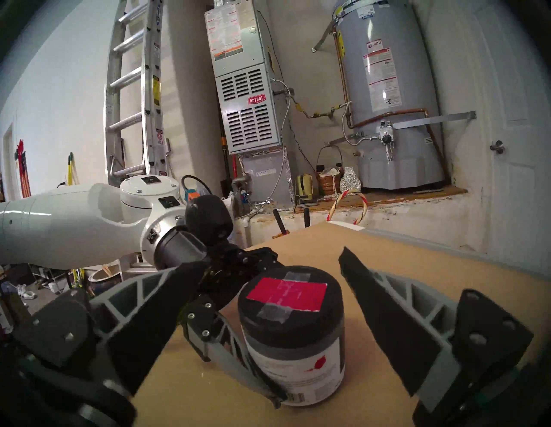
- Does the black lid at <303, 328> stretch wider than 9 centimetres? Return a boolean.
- False
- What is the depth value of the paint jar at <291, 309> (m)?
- 0.128 metres
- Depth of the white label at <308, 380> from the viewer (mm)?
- 120 millimetres
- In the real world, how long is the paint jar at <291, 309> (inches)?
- 4.1 inches
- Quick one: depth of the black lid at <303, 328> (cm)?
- 11.3 centimetres
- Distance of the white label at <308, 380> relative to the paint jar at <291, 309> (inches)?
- 1.9 inches
